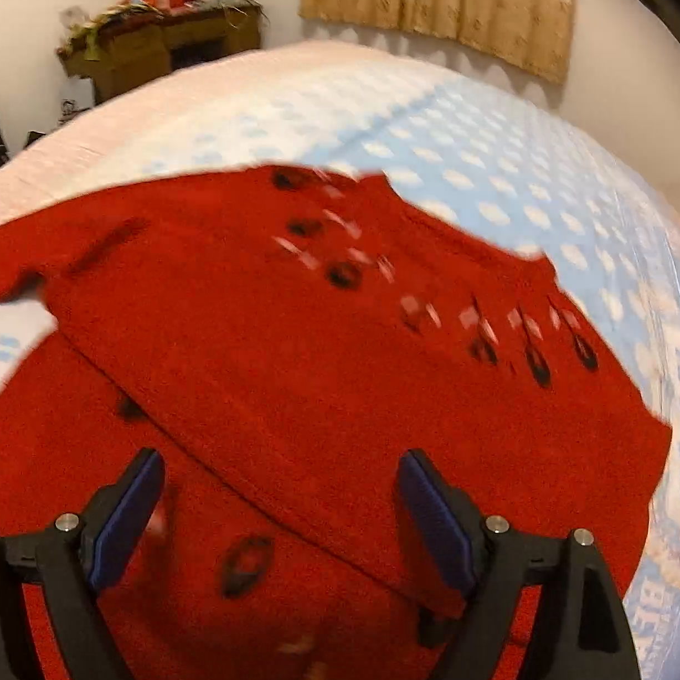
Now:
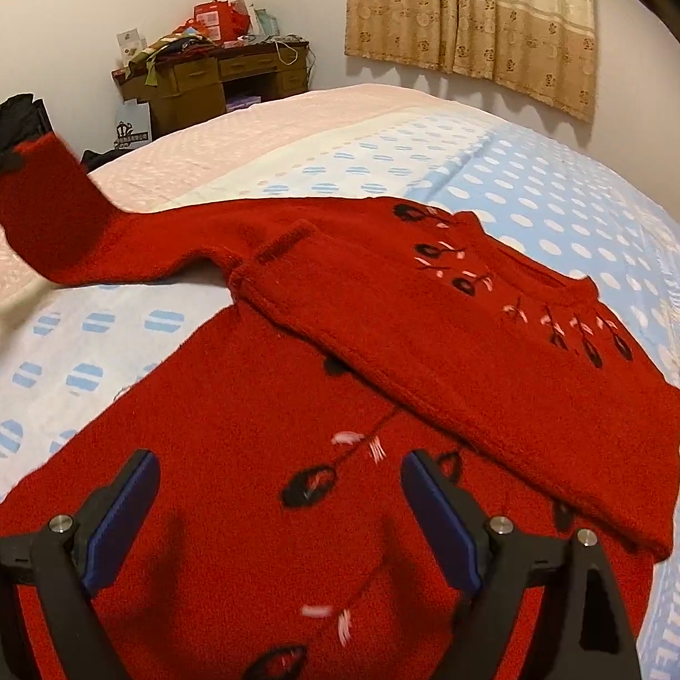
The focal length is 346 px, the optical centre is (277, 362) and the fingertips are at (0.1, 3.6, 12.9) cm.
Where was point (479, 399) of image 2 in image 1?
[318, 452]
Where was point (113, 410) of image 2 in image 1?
out of view
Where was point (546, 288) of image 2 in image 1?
[478, 270]
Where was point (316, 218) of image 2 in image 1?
[172, 202]
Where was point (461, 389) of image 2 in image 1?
[292, 438]
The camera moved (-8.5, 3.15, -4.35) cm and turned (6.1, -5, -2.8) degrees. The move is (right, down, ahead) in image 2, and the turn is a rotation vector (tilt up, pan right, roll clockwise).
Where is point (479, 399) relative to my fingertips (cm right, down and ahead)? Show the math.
Match in image 1: (318, 452)
Lens distortion: too large to triangulate
Depth by eye ≈ 16.6 cm
Right of the camera ≈ 11.1 cm
Down from the camera ≈ 2.0 cm
From the fingertips = (right, down, depth) - fingertips = (11.1, 2.0, 16.6) - (0.1, 3.6, 12.9) = (11.0, -1.6, 3.7) cm
Between the fingers? no
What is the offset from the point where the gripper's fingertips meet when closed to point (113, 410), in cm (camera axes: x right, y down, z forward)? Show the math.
Match in image 1: out of view, so can't triangulate
Depth by eye ≈ 18.2 cm
Right of the camera ≈ -9.5 cm
Down from the camera ≈ 2.7 cm
From the fingertips = (right, down, depth) - fingertips = (-9.5, 2.7, 18.2) - (0.1, 3.6, 12.9) = (-9.6, -0.9, 5.3) cm
Between the fingers? no
